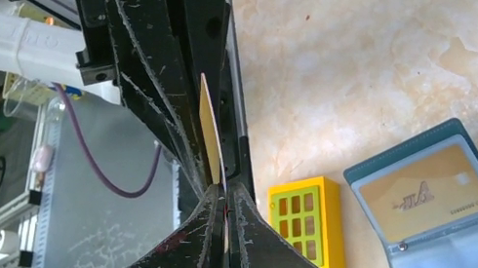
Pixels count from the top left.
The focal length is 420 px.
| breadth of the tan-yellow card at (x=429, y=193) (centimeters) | 5 |
